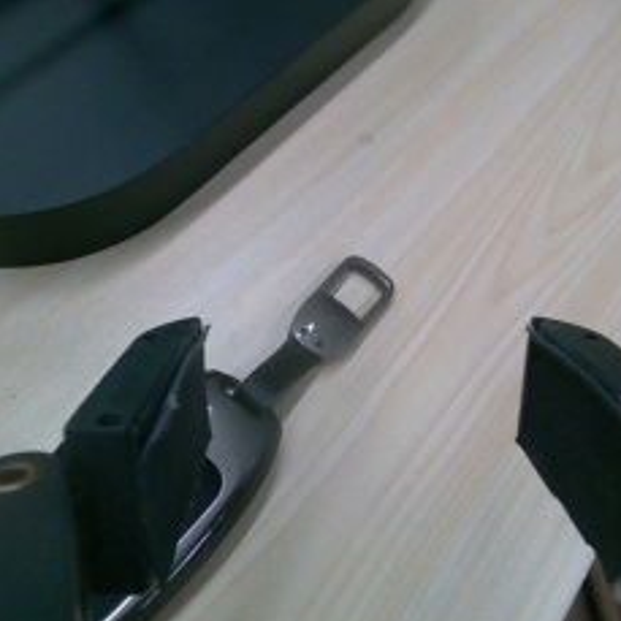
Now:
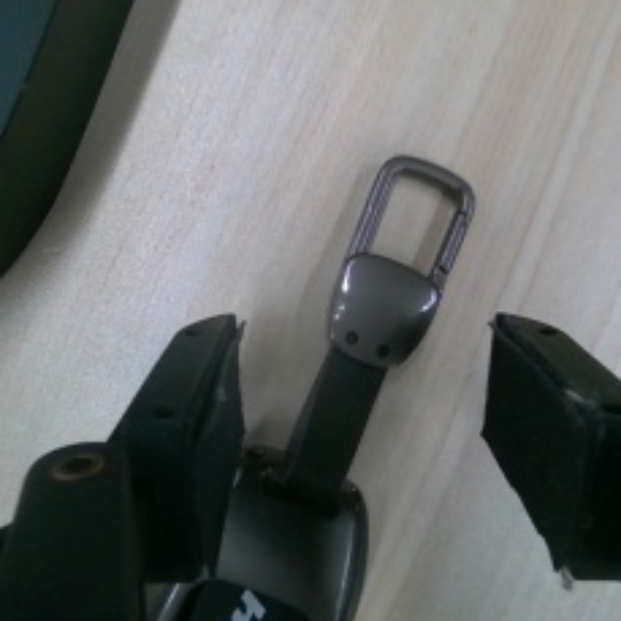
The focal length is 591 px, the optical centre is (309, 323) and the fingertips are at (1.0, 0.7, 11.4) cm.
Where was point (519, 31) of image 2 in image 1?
[436, 226]
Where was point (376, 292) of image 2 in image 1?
[326, 315]
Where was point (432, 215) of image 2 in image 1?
[368, 296]
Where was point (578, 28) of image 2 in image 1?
[468, 235]
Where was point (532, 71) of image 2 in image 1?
[440, 246]
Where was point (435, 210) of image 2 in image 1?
[370, 294]
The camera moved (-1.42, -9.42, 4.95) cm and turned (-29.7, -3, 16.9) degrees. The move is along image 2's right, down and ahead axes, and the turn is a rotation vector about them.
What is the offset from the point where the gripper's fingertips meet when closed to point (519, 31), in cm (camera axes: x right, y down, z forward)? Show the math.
Match in image 1: (436, 226)
Lens distortion: small
With the camera's turn undone = (436, 226) rotated by (29.7, 3, -16.9) degrees = (412, -210)
Shift in y = -210 − 31 = -241 px
Pixels from centre = -210 − 323 = -533 px
Depth = (focal length × move down − pixels from centre × move ahead) / shift = (591 × (-9.42) − (-533) × 4.95) / (-241) = (-5567.22 − (-2638.35)) / (-241) = -2928.87 / (-241) = 12.2 cm
Right of the camera = (x − centre x) × depth / focal length = (519 − 309) × 12.2 / 591 = 4.3 cm
Down from the camera = (y − centre y) × depth / focal length = (31 − 323) × 12.2 / 591 = -6.0 cm
Offset = (right, down, depth) − fingertips = (4.3, -6.0, 12.2) − (1.0, 0.7, 11.4) = (3.3, -6.7, 0.8) cm
Would closing now pinch that exact spot? no
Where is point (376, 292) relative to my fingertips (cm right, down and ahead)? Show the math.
Match in image 1: (326, 315)
Lens distortion: small
With the camera's turn undone = (326, 315) rotated by (29.7, 3, -16.9) degrees = (308, -31)
Shift in y = -31 − 292 = -323 px
Pixels from centre = -31 − 323 = -354 px
Depth = (focal length × move down − pixels from centre × move ahead) / shift = (591 × (-9.42) − (-354) × 4.95) / (-323) = (-5567.22 − (-1752.3)) / (-323) = -3814.92 / (-323) = 11.8 cm
Right of the camera = (x − centre x) × depth / focal length = (376 − 309) × 11.8 / 591 = 1.3 cm
Down from the camera = (y − centre y) × depth / focal length = (292 − 323) × 11.8 / 591 = -0.6 cm
Offset = (right, down, depth) − fingertips = (1.3, -0.6, 11.8) − (1.0, 0.7, 11.4) = (0.3, -1.3, 0.4) cm
Would closing now pinch that exact spot? maybe
